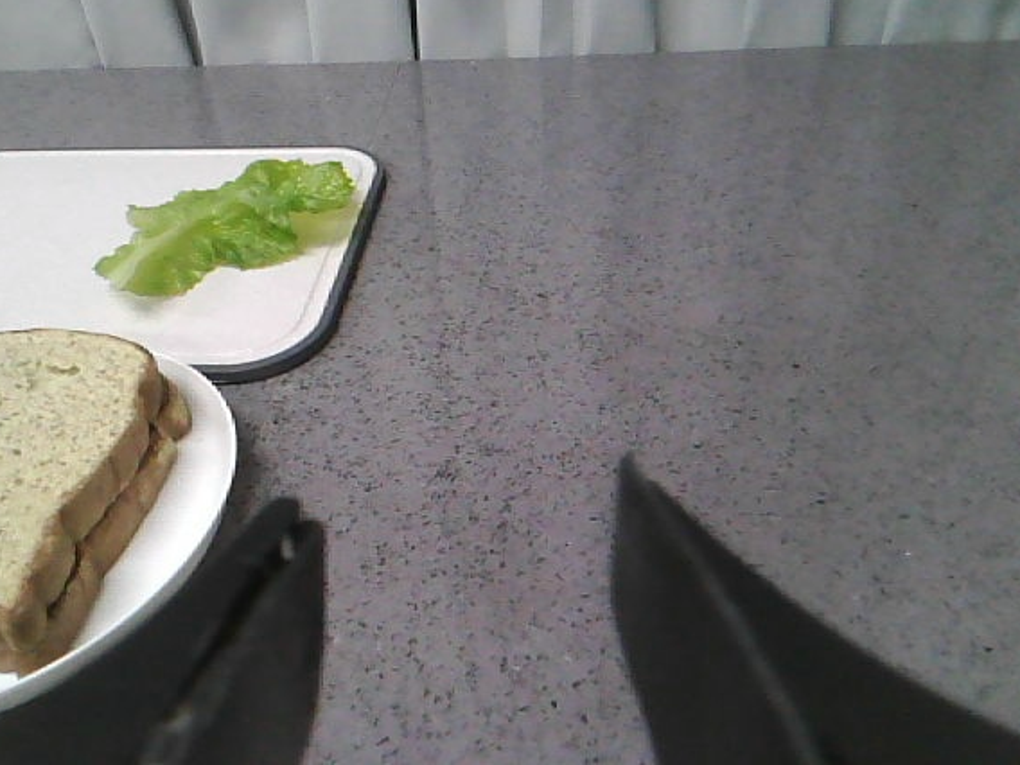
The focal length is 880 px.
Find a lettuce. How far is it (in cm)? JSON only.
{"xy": [237, 225], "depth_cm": 49.1}
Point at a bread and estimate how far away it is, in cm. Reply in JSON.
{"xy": [26, 451], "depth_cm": 32.7}
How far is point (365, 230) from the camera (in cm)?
52.2
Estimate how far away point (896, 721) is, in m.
0.064
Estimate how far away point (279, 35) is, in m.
0.766
